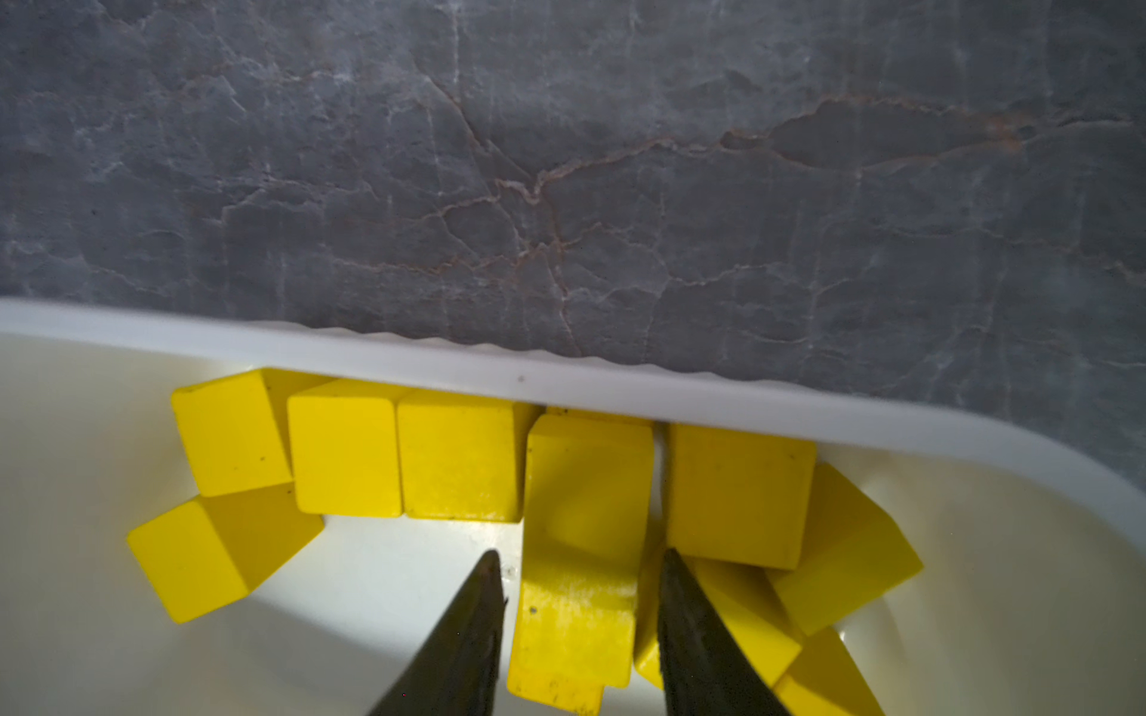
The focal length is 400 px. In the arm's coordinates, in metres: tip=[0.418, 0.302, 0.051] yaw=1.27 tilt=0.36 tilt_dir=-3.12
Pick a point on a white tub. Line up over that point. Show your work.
White tub: pixel (316, 627)
Where the gripper would land: (579, 570)
Error right in the image ~ -0.101 m
Error up in the image ~ -0.052 m
Image right, in the arm's axes = (cos(yaw), sin(yaw)) = (cos(1.27), sin(1.27)) = (0.296, 0.955)
Image up, in the arm's axes = (-sin(yaw), cos(yaw)) = (-0.955, 0.296)
Move = error right * image right + error up * image up = -0.101 * (0.296, 0.955) + (-0.052) * (-0.955, 0.296) = (0.020, -0.112) m
Goal = tip + move = (0.418, 0.302) + (0.020, -0.112) = (0.438, 0.190) m
Length of the move = sqrt(0.020**2 + (-0.112)**2) = 0.114 m
Lined up before the move (within 0.02 m)? 0.114 >= 0.02, so no
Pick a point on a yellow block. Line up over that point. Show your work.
Yellow block: pixel (209, 550)
Where the gripper would land: (579, 570)
Error right in the image ~ -0.104 m
Error up in the image ~ -0.004 m
Image right, in the arm's axes = (cos(yaw), sin(yaw)) = (cos(1.27), sin(1.27)) = (0.296, 0.955)
Image up, in the arm's axes = (-sin(yaw), cos(yaw)) = (-0.955, 0.296)
Move = error right * image right + error up * image up = -0.104 * (0.296, 0.955) + (-0.004) * (-0.955, 0.296) = (-0.027, -0.101) m
Goal = tip + move = (0.418, 0.302) + (-0.027, -0.101) = (0.391, 0.201) m
Length of the move = sqrt((-0.027)**2 + (-0.101)**2) = 0.105 m
Lined up before the move (within 0.02 m)? 0.105 >= 0.02, so no
